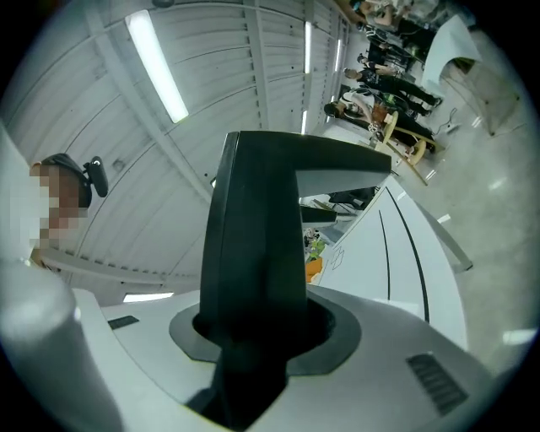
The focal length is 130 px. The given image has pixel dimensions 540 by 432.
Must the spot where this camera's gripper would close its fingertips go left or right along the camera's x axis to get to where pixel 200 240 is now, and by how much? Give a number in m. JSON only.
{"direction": "left", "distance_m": 1.612}

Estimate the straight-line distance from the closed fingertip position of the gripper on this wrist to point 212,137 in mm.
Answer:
2303

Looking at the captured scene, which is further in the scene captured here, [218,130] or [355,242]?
[218,130]

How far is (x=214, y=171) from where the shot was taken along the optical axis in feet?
7.187

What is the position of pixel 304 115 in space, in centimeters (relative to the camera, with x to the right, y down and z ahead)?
(98.2, -279.2, 280.2)

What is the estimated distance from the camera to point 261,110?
2.071m

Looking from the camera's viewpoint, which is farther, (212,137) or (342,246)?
(212,137)

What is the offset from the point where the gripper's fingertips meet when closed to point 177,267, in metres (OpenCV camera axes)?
(-2.126, 1.090, 2.447)

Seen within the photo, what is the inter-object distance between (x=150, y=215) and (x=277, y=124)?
3.335m

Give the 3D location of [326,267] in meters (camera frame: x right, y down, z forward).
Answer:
(0.350, 0.284, 0.686)

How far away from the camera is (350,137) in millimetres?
3938

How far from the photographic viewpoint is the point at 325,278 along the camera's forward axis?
0.595 metres

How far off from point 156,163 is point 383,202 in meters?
2.192

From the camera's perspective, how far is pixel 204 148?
5.782 feet

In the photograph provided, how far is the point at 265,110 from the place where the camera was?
206.3cm

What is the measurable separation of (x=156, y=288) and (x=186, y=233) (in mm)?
1612

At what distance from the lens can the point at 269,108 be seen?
2.036 metres

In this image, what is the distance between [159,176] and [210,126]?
1.057 meters

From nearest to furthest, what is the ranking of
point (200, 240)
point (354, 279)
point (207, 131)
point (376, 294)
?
1. point (376, 294)
2. point (354, 279)
3. point (207, 131)
4. point (200, 240)

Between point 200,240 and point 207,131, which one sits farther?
point 200,240

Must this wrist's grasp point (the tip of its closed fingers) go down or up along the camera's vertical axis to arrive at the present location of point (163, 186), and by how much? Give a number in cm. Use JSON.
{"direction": "up", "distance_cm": 51.5}

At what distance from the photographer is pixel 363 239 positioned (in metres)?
0.446

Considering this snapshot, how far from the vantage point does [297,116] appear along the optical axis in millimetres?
3231

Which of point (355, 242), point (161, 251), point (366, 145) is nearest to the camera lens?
point (355, 242)

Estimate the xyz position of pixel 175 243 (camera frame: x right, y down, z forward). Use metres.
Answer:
(-1.851, 0.491, 2.204)

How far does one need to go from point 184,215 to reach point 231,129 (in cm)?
177.3

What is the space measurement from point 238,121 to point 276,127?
130.5cm
